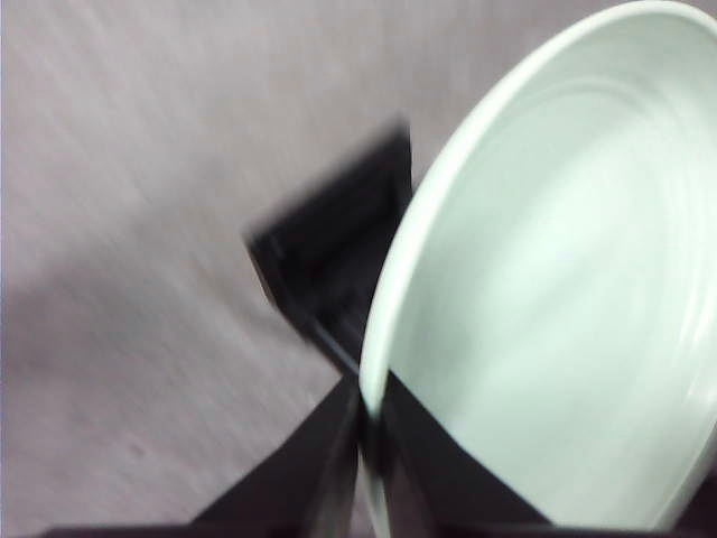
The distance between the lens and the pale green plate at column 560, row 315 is 18 centimetres.
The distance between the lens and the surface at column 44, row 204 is 36 centimetres.
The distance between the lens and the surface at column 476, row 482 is 7 centimetres.
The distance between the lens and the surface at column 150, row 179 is 37 centimetres.
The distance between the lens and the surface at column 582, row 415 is 19 centimetres.
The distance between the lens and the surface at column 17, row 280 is 33 centimetres.
